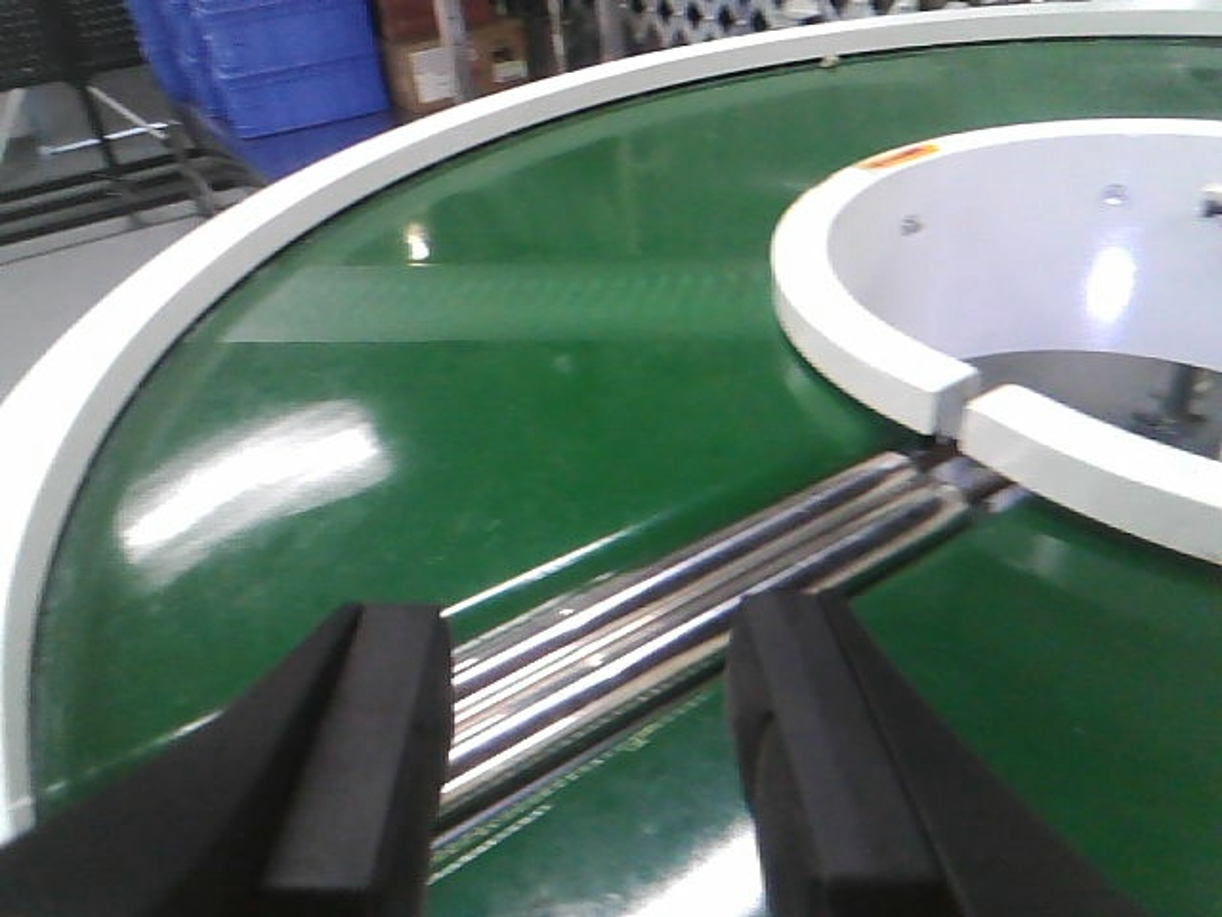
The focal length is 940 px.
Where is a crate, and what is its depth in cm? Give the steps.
Position in the image: (302, 96)
Edges: (224, 107), (383, 86)
Apparent size = √((383 − 224)² + (107 − 86)²) = 160 px
Real size ≈ 46.3 cm
Depth = focal length × real size / apparent size = 940 × 46.3 / 160 = 272.0 cm
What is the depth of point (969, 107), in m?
1.13
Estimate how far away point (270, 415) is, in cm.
68.2
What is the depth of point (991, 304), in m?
0.97
